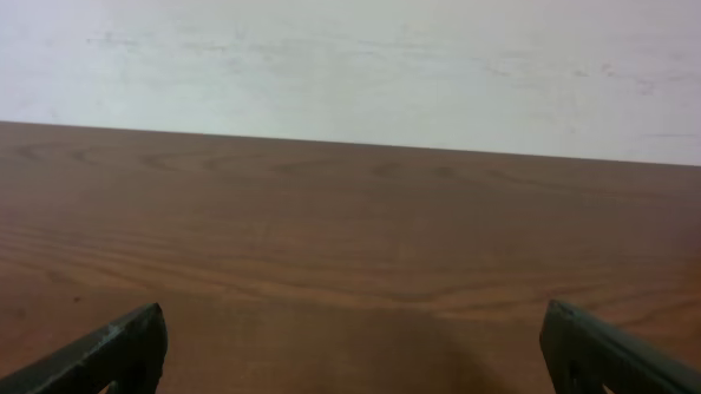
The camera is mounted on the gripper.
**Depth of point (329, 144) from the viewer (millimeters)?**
602 mm

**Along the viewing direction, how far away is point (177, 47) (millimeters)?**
552 mm

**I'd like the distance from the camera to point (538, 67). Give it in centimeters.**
50.5 cm

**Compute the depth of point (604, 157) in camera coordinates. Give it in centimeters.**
55.2 cm

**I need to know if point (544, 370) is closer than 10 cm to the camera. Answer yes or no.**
No

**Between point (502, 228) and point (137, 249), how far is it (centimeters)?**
38.2 cm

